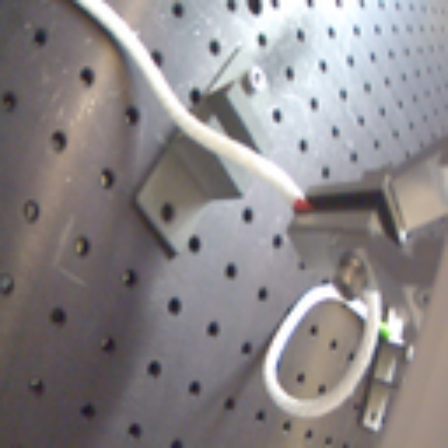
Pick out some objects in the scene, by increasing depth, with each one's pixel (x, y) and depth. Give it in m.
- white cable: [162, 92], 0.153 m
- gray metal bracket: [187, 176], 0.171 m
- silver screw: [253, 78], 0.188 m
- gray metal bracket: [390, 358], 0.277 m

